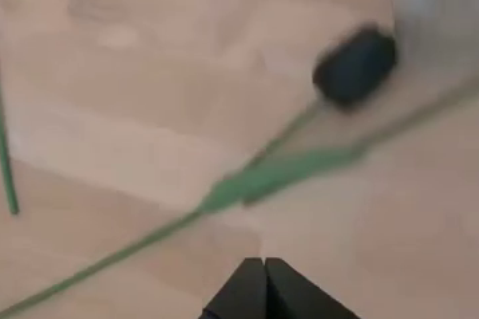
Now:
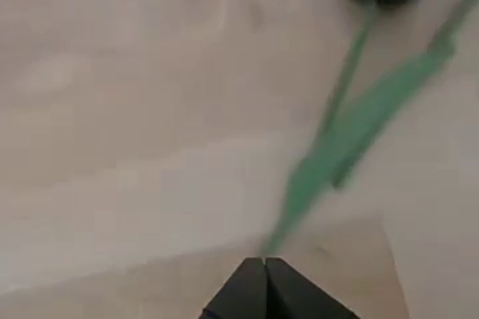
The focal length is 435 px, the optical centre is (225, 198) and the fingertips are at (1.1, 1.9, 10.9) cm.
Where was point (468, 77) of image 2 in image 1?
[368, 179]
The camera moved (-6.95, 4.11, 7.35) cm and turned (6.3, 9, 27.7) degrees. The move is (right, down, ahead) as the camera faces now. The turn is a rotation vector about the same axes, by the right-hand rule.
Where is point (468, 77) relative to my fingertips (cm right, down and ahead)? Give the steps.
Same point in image 1: (368, 179)
Lens distortion: small
Corrected for the turn = (368, 179) rotated by (-6.3, -9, -27.7) degrees = (284, 179)
Parallax in x = 284 - 468 = -184 px
Pixels from centre = 284 - 225 = 59 px
Depth = (focal length * move right - pixels from centre * move ahead) / parallax = (435 * (-6.95) - 59 * 7.35) / (-184) = (-3023.25 - 433.65) / (-184) = -3456.9 / (-184) = 18.8 cm
Right of the camera = (x - centre x) * depth / focal length = (468 - 225) * 18.8 / 435 = 10.5 cm
Down from the camera = (y - centre y) * depth / focal length = (77 - 198) * 18.8 / 435 = -5.2 cm
From the fingertips = (right, down, depth) - fingertips = (10.5, -5.2, 18.8) - (1.1, 1.9, 10.9) = (9.4, -7.1, 7.9) cm
Between the fingers? no
